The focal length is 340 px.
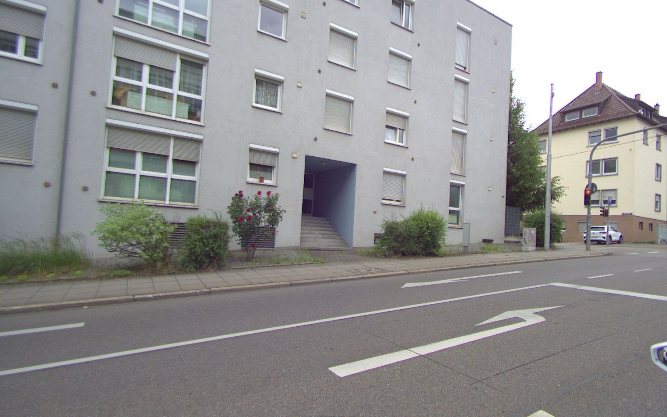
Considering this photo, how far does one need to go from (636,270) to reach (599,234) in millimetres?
22663

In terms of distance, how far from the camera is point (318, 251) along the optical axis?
43.1ft

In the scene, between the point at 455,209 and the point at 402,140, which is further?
the point at 455,209

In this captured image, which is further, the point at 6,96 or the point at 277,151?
the point at 277,151

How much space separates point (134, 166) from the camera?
10904 mm

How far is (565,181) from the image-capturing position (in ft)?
117

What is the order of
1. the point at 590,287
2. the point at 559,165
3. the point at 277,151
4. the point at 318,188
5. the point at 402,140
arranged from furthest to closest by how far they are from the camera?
1. the point at 559,165
2. the point at 318,188
3. the point at 402,140
4. the point at 277,151
5. the point at 590,287

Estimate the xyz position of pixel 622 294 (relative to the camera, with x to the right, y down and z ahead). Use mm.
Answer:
(5581, 1569, 6672)

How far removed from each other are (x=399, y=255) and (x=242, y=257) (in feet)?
18.4

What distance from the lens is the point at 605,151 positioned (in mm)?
32814

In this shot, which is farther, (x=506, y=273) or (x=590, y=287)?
(x=506, y=273)

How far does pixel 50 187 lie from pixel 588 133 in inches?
1783

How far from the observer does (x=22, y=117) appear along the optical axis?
949cm

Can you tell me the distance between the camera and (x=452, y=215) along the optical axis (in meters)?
18.7

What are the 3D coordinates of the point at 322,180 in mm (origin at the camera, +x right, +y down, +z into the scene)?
(-669, -1483, 17380)

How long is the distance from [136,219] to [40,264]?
2.25m

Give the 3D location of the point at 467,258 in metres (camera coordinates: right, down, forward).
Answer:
(4.79, 1.66, 12.52)

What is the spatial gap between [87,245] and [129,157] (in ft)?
9.32

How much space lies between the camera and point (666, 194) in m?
35.6

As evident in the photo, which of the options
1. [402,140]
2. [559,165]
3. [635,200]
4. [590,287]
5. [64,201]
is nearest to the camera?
[590,287]

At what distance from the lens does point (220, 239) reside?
9.78 meters

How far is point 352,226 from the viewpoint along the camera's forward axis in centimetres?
1494

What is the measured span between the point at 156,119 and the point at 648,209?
139 feet
